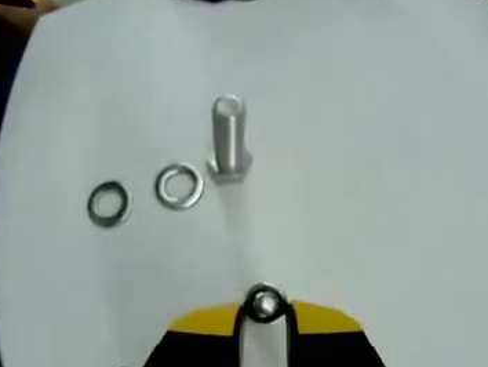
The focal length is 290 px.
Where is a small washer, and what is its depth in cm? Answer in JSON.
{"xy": [184, 203], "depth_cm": 19.9}
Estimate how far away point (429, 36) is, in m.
0.35
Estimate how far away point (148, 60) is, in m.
0.27
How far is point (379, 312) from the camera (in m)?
0.17
